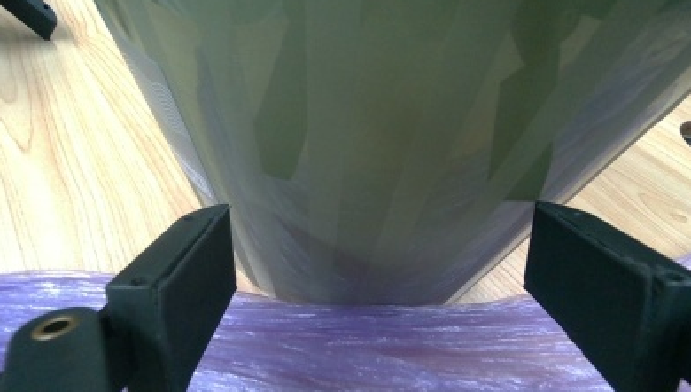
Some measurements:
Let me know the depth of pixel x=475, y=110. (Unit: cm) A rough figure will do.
7 centimeters
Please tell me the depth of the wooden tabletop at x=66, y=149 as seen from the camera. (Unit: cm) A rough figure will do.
22 centimeters
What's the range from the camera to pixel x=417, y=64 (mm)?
66 millimeters
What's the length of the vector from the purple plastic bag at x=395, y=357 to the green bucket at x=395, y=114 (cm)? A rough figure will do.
12 centimeters
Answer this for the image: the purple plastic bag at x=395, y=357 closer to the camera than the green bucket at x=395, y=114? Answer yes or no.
No
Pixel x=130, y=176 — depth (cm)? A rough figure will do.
21 centimeters
